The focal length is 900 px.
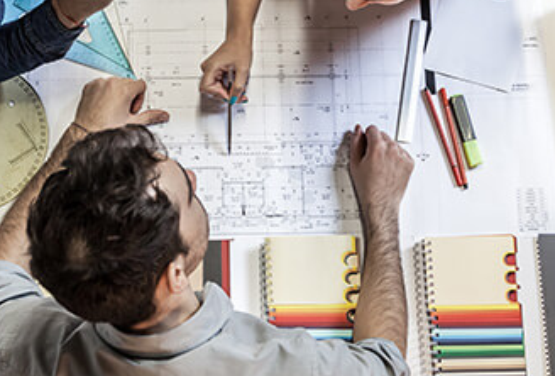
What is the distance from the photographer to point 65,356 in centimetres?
139

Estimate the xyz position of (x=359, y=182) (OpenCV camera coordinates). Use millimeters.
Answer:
(158, -13, 1789)

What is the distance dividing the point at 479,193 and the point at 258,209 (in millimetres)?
442

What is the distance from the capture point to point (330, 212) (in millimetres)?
1818

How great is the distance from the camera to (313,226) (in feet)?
5.95

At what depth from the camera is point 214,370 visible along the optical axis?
1.37 m

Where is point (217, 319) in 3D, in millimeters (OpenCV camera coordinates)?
(-93, 199, 1411)

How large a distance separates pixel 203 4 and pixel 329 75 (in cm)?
30

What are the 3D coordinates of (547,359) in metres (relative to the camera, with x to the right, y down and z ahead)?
(0.50, 0.32, 1.78)

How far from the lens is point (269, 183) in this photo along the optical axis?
1.82m

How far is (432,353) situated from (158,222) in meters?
0.70

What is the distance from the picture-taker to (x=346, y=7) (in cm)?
188

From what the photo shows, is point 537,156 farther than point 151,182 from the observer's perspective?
Yes

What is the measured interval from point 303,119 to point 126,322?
69 centimetres

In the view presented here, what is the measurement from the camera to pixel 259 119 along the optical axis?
1843 mm

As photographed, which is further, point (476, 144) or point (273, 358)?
point (476, 144)

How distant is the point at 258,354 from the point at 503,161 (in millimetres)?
721

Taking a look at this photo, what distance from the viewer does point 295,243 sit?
1.75 meters

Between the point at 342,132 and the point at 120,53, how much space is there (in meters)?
0.48

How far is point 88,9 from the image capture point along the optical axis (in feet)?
5.46

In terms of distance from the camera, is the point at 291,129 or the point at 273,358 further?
the point at 291,129
